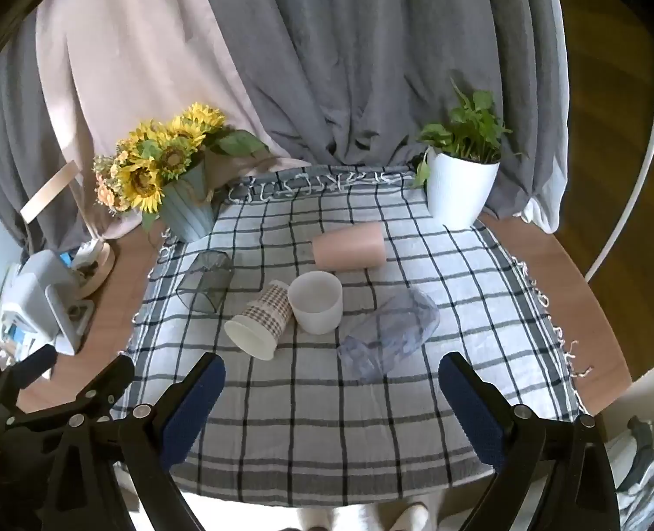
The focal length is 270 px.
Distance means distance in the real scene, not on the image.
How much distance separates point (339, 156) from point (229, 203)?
0.28 metres

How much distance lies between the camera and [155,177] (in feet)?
1.09

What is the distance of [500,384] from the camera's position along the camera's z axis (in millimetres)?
274

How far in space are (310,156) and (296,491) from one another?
669mm

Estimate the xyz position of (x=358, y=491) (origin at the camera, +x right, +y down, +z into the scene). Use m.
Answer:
(0.034, 0.243, 0.213)

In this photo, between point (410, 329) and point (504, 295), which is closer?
point (410, 329)

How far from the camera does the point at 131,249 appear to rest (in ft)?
1.83

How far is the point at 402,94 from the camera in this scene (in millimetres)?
442

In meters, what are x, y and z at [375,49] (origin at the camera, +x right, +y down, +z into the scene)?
(0.083, -0.383, 0.353)

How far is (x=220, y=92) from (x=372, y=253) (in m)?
0.45

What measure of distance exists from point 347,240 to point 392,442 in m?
0.28

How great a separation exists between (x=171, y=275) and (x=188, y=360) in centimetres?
20.3

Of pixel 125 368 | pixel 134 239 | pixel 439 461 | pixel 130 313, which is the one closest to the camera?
pixel 125 368

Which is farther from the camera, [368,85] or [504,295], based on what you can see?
[368,85]

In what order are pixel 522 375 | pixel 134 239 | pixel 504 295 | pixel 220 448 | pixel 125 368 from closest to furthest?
pixel 125 368
pixel 220 448
pixel 522 375
pixel 504 295
pixel 134 239

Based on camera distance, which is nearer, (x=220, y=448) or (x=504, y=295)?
(x=220, y=448)

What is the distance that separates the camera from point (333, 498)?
0.21 metres

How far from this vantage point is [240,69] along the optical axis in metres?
0.46

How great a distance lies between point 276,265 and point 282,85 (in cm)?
34.9

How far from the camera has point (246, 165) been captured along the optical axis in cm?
59.3

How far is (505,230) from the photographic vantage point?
48.6cm

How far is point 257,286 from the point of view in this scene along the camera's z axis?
1.411 feet

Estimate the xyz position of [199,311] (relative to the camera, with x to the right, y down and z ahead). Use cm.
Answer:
(-21.0, 7.4, 40.1)
